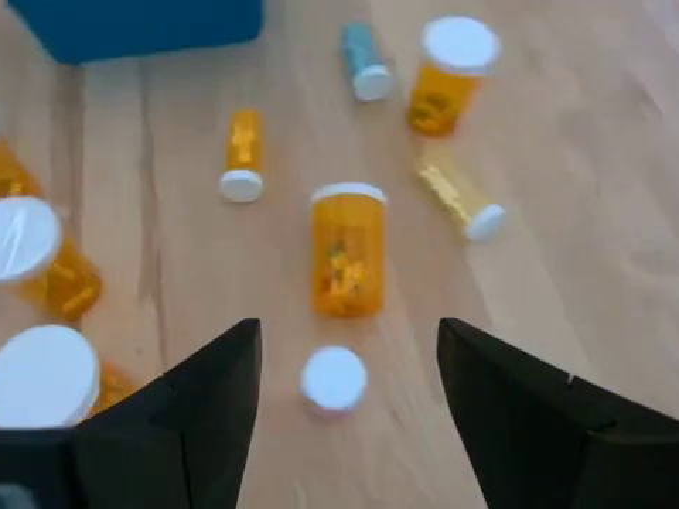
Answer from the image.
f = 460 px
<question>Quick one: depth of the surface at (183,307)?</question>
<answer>Approx. 261 mm</answer>
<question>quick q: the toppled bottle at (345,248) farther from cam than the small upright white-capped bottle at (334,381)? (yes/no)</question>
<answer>Yes</answer>
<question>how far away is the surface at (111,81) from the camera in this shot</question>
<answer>Approx. 333 mm</answer>
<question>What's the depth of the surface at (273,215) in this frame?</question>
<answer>Approx. 293 mm</answer>
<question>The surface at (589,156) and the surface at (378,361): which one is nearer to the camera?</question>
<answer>The surface at (378,361)</answer>
